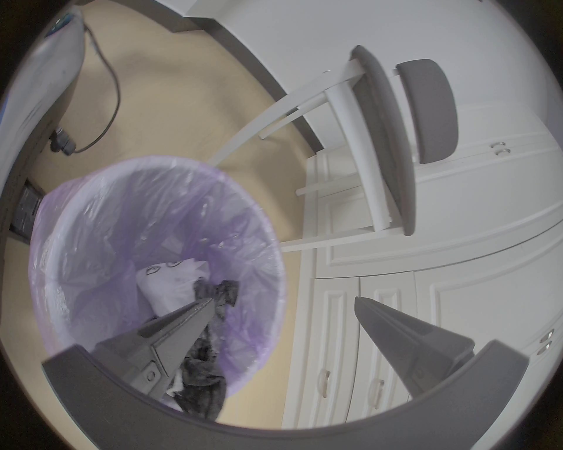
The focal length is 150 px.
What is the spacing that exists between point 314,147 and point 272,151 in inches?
21.81

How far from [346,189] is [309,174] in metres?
0.31

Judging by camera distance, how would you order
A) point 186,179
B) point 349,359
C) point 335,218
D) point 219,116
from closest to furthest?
point 186,179 < point 349,359 < point 219,116 < point 335,218

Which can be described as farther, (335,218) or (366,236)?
(335,218)

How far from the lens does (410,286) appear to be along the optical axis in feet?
1.21

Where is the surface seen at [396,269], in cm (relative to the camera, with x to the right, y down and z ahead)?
(37.9, 14.5, 42.2)

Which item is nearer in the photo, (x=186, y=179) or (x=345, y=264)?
(x=186, y=179)

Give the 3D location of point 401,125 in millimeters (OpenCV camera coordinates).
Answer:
(173, -146, 160)

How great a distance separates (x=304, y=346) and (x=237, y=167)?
2.331 feet

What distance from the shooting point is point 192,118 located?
365mm

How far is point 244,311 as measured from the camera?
174 millimetres

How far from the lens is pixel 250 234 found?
193 mm

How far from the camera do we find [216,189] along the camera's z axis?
0.15 metres

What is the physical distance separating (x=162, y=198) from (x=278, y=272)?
15.7 centimetres

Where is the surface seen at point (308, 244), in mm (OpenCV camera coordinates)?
(78, 56, 442)

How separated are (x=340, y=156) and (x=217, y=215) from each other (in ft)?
2.71

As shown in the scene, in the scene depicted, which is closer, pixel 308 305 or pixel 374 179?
pixel 374 179

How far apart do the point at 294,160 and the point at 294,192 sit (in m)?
0.23

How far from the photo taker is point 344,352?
1.293ft

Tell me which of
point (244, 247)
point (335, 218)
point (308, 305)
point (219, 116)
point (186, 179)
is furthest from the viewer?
point (335, 218)

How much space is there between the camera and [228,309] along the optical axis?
175mm

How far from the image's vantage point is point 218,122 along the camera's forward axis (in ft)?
1.47

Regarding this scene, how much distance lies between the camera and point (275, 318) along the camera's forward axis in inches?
6.69
